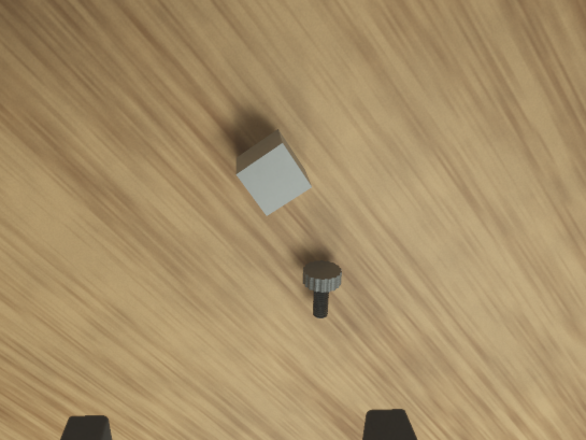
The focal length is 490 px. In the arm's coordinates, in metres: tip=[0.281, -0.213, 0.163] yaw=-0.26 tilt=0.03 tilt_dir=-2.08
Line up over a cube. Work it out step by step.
Cube: at (272, 172)
Spot straight below the gripper: (236, 229)
Error right in the image ≈ 0.015 m
Error up in the image ≈ 0.037 m
Image right, in the arm's axes = (cos(yaw), sin(yaw)) = (cos(-0.26), sin(-0.26)) = (0.966, -0.257)
Image up, in the arm's axes = (-sin(yaw), cos(yaw)) = (0.257, 0.966)
Move = error right × image right + error up × image up = 0.015 × (0.966, -0.257) + 0.037 × (0.257, 0.966) = (0.024, 0.032) m
Target = tip + move = (0.281, -0.213) + (0.024, 0.032) = (0.305, -0.181) m
Distance to move = √(0.024² + 0.032²) = 0.040 m
Lined up already (within 0.02 m)? 0.040 ≥ 0.02, so no
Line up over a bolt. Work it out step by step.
Bolt: at (322, 283)
Spot straight below the gripper: (236, 229)
Error right in the image ≈ 0.041 m
Error up in the image ≈ -0.020 m
Image right, in the arm's axes = (cos(yaw), sin(yaw)) = (cos(-0.26), sin(-0.26)) = (0.966, -0.257)
Image up, in the arm's axes = (-sin(yaw), cos(yaw)) = (0.257, 0.966)
Move = error right × image right + error up × image up = 0.041 × (0.966, -0.257) + (-0.020) × (0.257, 0.966) = (0.034, -0.030) m
Target = tip + move = (0.281, -0.213) + (0.034, -0.030) = (0.315, -0.243) m
Distance to move = √(0.034² + (-0.030)²) = 0.045 m
Lined up already (within 0.02 m)? 0.045 ≥ 0.02, so no
